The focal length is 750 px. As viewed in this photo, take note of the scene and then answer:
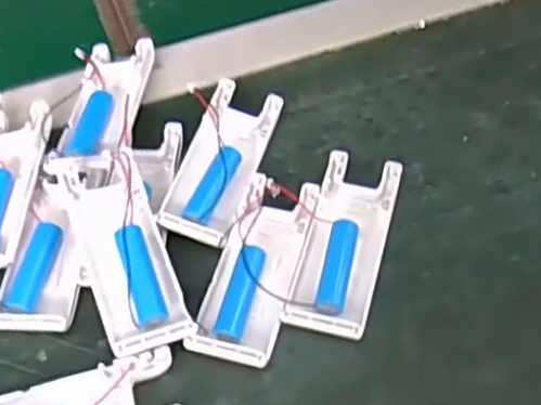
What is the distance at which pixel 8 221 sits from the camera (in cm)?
39.1

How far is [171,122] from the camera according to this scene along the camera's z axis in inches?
16.92

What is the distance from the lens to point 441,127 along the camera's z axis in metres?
0.433

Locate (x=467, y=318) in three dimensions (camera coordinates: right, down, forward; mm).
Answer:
(94, 56, 360)

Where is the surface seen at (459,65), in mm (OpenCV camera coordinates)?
(115, -84, 459)

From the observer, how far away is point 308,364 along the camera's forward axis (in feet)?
1.147

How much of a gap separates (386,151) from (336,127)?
32 millimetres

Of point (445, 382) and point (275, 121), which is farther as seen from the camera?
point (275, 121)

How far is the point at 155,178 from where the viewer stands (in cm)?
41.3

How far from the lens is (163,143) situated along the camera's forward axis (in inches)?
16.64

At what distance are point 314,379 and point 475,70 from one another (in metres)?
0.222

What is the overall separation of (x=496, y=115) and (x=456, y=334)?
0.476 feet

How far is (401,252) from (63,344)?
0.568 feet

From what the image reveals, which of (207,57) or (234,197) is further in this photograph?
(207,57)

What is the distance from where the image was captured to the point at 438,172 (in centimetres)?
41.4

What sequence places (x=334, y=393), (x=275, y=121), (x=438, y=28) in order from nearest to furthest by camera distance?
(x=334, y=393), (x=275, y=121), (x=438, y=28)

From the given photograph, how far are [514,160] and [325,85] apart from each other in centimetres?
11.9

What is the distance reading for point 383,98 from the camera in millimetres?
446

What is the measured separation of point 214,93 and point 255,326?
144mm

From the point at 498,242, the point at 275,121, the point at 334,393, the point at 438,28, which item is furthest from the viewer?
the point at 438,28

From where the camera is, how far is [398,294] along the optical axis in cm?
36.9

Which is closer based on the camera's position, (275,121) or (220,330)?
(220,330)

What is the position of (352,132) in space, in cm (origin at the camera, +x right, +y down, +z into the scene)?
(4.7, -4.0, 43.2)
